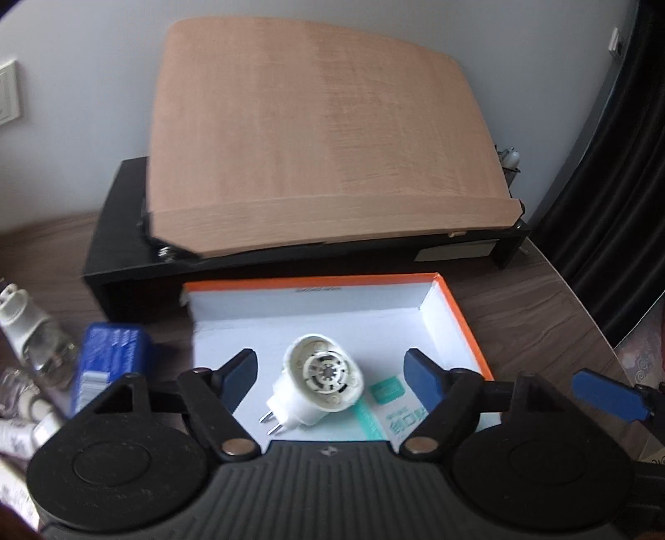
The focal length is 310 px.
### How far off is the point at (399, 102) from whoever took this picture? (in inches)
11.5 inches.

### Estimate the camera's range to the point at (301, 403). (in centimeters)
18.6 centimeters.

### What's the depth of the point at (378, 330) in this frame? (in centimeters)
29.0 centimeters.

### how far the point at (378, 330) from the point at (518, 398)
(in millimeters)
214 millimeters.

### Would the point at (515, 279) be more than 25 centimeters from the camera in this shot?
Yes.

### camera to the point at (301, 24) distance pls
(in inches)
10.4 inches.

